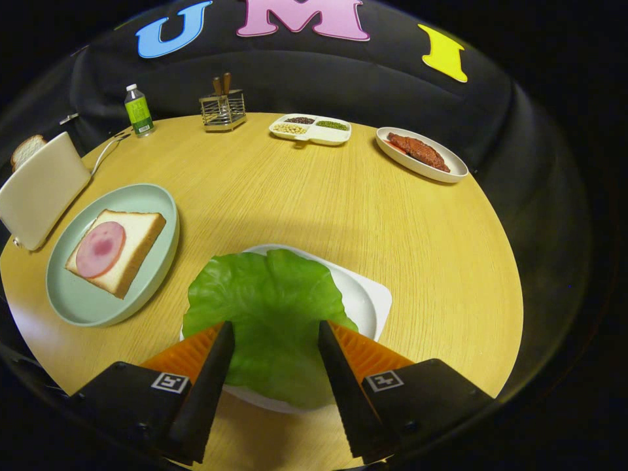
Along the camera's viewing axis, the point at x=226, y=352 is 10.1 centimeters out.
Straight-line distance, the white tray at x=369, y=297 to the point at x=418, y=299: 5.4 centimeters.
For the lettuce leaf at x=267, y=307 versus the white tray at x=369, y=297, closer to the camera is the lettuce leaf.
The estimated depth of the point at x=188, y=148 from the camera is 35.0 centimeters.
The lettuce leaf at x=267, y=307 and the point at x=373, y=267 sit about 11.0 centimeters from each other.
